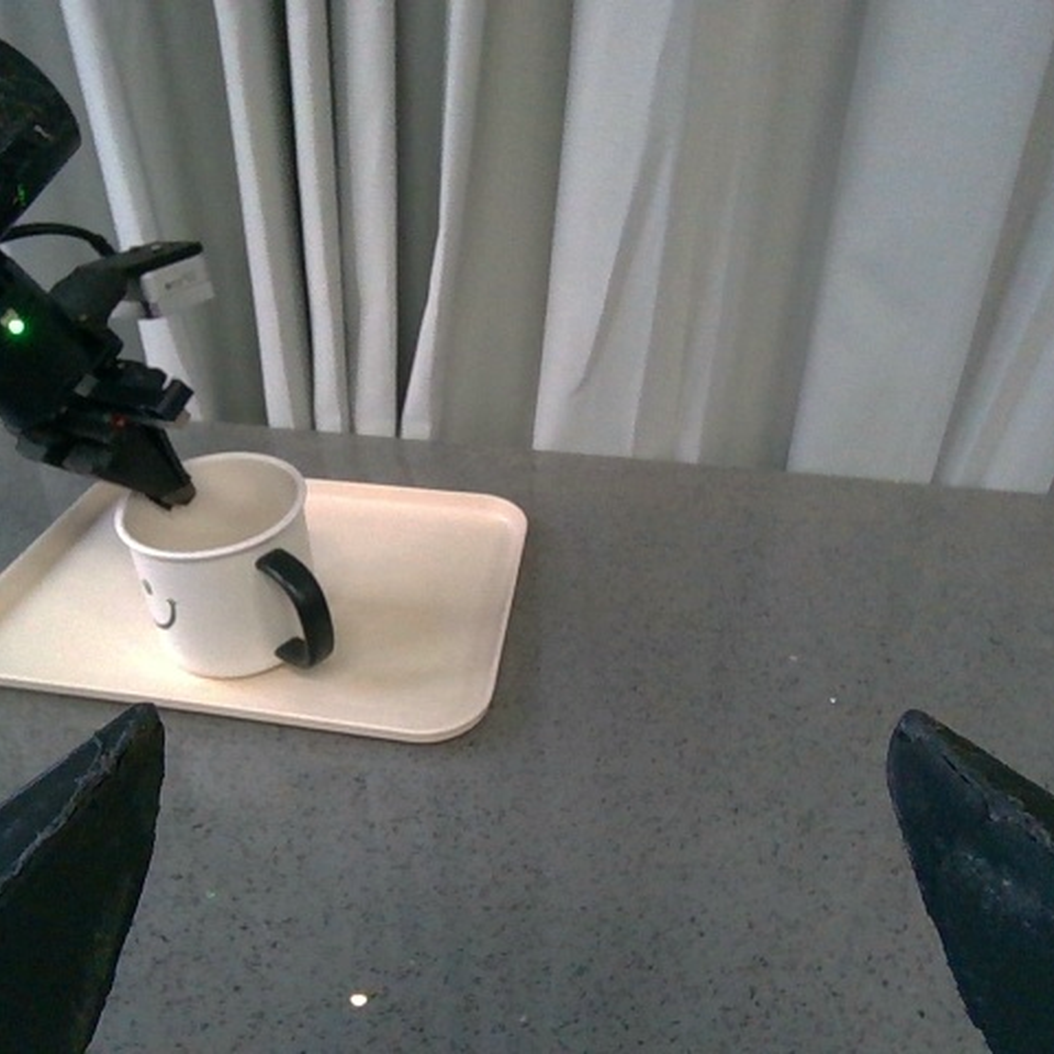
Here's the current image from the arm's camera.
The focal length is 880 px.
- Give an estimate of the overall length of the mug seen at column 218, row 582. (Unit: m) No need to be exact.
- Roughly 0.12 m.
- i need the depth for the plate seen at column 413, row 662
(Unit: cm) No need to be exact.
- 47 cm, roughly.
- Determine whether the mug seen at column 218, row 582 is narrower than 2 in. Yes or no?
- No
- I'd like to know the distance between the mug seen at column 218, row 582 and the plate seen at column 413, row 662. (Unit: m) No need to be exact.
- About 0.11 m, straight-line.
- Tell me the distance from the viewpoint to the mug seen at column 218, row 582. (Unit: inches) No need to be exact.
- I'd estimate 16 in.
